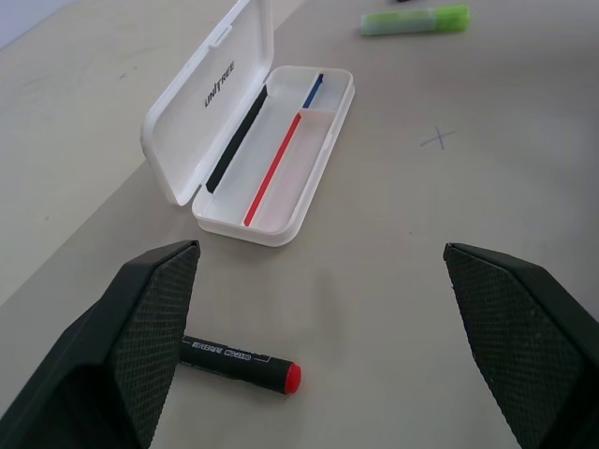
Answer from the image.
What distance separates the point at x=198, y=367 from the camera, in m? about 0.207 m
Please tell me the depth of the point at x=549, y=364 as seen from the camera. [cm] about 6.3 cm
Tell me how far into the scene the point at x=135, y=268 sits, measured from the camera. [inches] about 2.9 in
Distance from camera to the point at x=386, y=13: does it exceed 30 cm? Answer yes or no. yes
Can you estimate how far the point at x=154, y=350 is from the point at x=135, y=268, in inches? about 0.7 in
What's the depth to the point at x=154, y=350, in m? about 0.071 m
